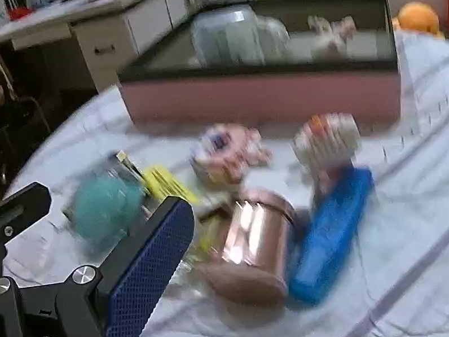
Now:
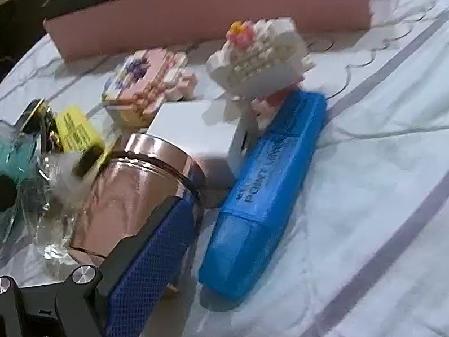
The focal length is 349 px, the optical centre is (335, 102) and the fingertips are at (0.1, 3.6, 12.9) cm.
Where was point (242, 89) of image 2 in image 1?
[317, 164]
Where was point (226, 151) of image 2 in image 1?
[308, 205]
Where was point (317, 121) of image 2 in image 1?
[366, 187]
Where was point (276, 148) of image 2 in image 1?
[339, 204]
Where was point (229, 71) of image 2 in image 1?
[310, 152]
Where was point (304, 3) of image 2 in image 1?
[352, 100]
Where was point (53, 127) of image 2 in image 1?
[141, 177]
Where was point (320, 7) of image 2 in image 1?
[364, 103]
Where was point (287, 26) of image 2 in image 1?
[350, 122]
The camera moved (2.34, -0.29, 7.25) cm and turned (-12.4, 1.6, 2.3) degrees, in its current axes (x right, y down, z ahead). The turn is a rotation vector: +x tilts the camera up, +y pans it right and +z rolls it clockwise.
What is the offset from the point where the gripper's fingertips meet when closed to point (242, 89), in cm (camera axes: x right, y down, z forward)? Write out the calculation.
Match in image 1: (317, 164)
Lens distortion: small
With the camera's turn undone = (317, 164) rotated by (12.4, -1.6, -2.3) degrees = (308, 89)
Shift in x = 308 - 242 = 66 px
Pixels from centre = 308 - 335 = -27 px
Depth = (focal length * move right - pixels from centre * move ahead) / shift = (349 * 2.34 - (-27) * 7.25) / 66 = (816.66 - (-195.75)) / 66 = 1012.41 / 66 = 15.3 cm
Right of the camera = (x - centre x) * depth / focal length = (242 - 335) * 15.3 / 349 = -4.1 cm
Down from the camera = (y - centre y) * depth / focal length = (89 - 102) * 15.3 / 349 = -0.6 cm
Offset = (right, down, depth) - fingertips = (-4.1, -0.6, 15.3) - (0.1, 3.6, 12.9) = (-4.2, -4.2, 2.4) cm
Between the fingers? no
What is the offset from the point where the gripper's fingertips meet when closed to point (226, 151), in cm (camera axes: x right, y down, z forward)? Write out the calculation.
Match in image 1: (308, 205)
Lens distortion: small
With the camera's turn undone = (308, 205) rotated by (12.4, -1.6, -2.3) degrees = (302, 128)
Shift in x = 302 - 226 = 76 px
Pixels from centre = 302 - 335 = -33 px
Depth = (focal length * move right - pixels from centre * move ahead) / shift = (349 * 2.34 - (-33) * 7.25) / 76 = (816.66 - (-239.25)) / 76 = 1055.91 / 76 = 13.9 cm
Right of the camera ≈ -4.5 cm
Down from the camera ≈ 2.0 cm
Offset = (right, down, depth) - fingertips = (-4.5, 2.0, 13.9) - (0.1, 3.6, 12.9) = (-4.6, -1.6, 1.0) cm
Between the fingers? maybe
